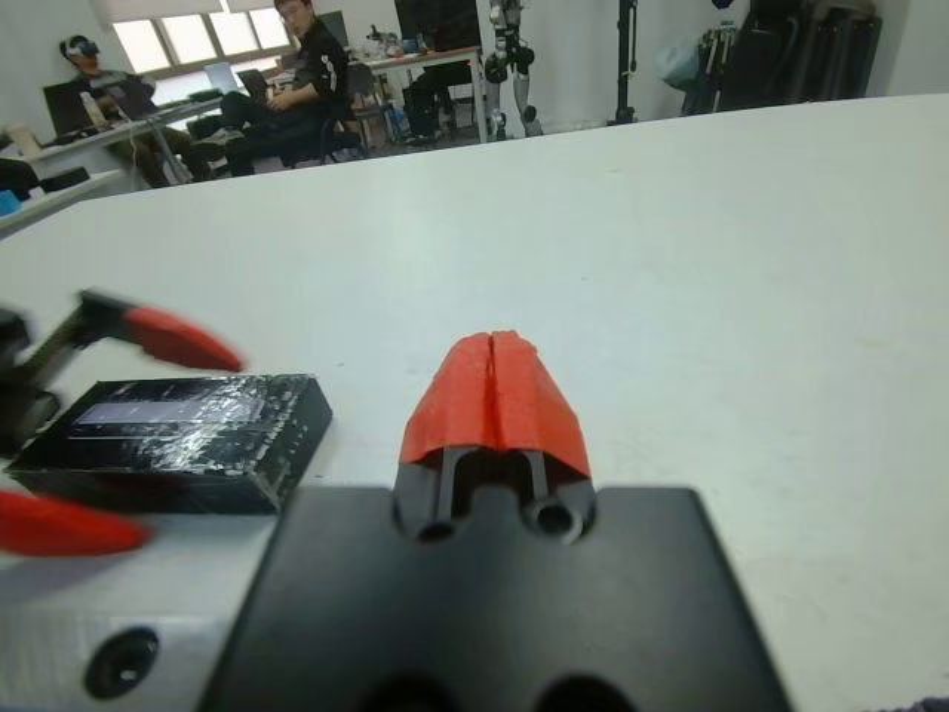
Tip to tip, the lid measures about 11.1cm.
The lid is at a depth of 16.6cm.
